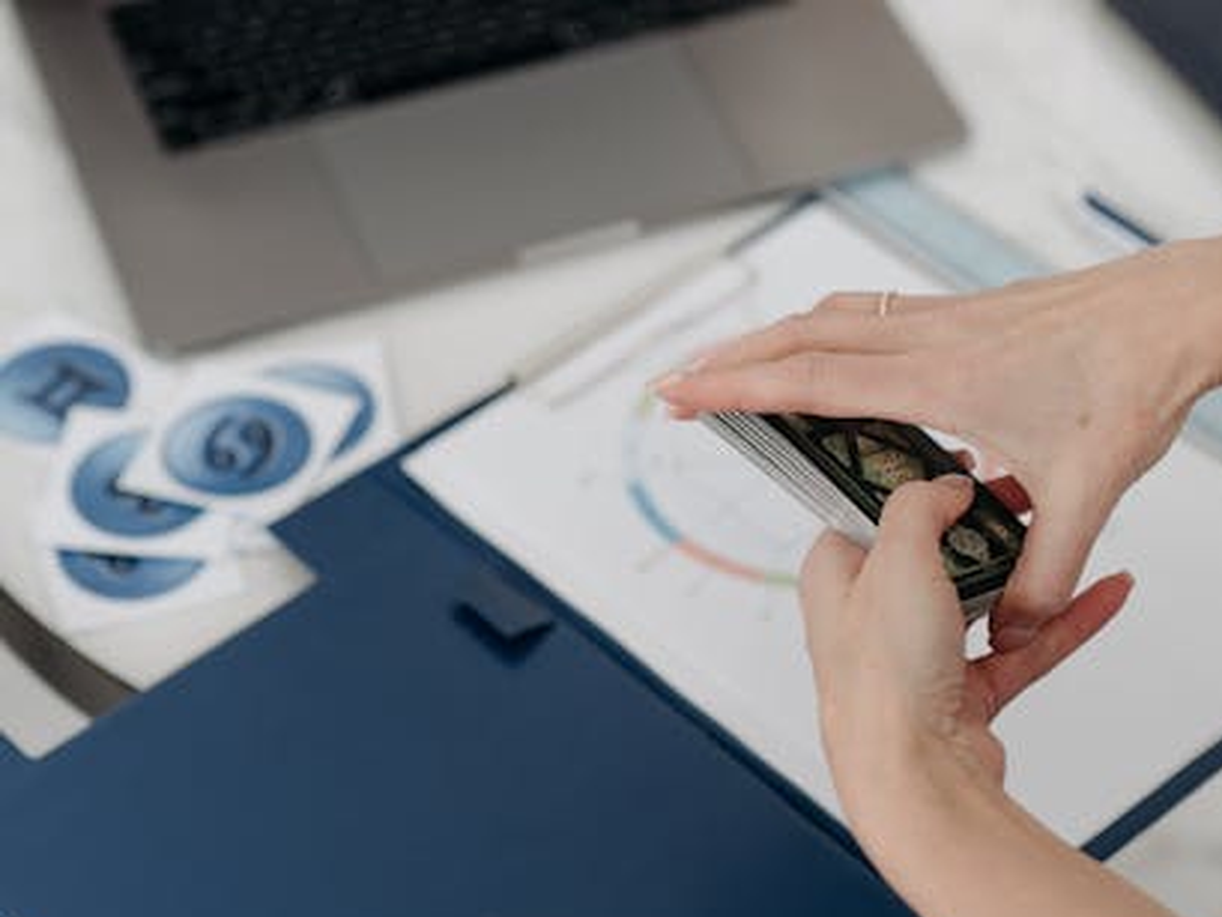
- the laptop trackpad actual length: 13.1 cm
